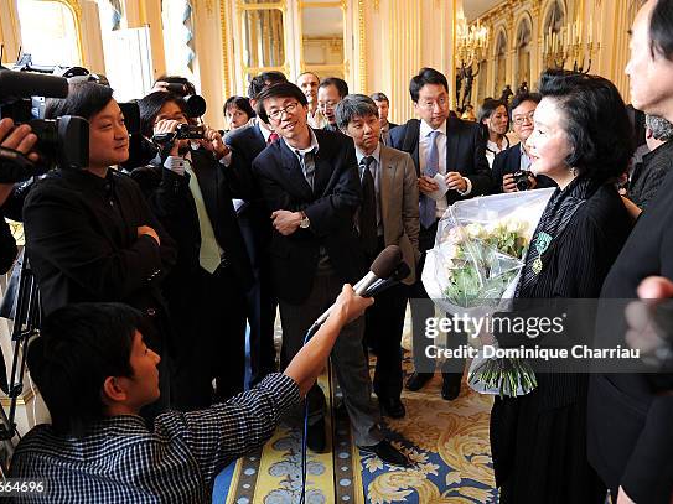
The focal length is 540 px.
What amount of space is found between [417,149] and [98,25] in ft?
14.0

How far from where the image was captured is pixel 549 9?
33.2 ft

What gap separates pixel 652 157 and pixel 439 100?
116cm

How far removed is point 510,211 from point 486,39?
38.4 feet

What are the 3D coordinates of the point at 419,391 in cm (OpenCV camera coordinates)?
(44, 75, 289)

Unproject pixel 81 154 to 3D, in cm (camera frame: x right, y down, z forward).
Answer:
(-51, -20, 109)

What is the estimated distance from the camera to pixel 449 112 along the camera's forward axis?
302 cm

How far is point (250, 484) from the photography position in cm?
217

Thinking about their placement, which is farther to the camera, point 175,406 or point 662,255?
point 175,406

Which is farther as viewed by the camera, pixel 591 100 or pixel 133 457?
pixel 591 100

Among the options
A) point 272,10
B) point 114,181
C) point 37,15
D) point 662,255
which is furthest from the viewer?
point 272,10

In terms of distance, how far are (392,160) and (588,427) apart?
1614 mm

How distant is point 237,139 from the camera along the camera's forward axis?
2591mm

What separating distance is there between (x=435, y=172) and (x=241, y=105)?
1.80 meters

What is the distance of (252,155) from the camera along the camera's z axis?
8.41 feet

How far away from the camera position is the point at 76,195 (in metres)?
1.38

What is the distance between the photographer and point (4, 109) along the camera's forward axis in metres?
1.07

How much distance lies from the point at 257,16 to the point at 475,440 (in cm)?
751

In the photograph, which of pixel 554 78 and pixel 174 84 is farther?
pixel 174 84

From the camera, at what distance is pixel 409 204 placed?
2.59 meters

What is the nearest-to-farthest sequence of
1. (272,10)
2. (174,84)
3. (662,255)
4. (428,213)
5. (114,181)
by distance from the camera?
(662,255)
(114,181)
(174,84)
(428,213)
(272,10)

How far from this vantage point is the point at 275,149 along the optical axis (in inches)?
89.0

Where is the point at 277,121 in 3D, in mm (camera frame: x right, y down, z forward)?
(-242, -530, 2206)
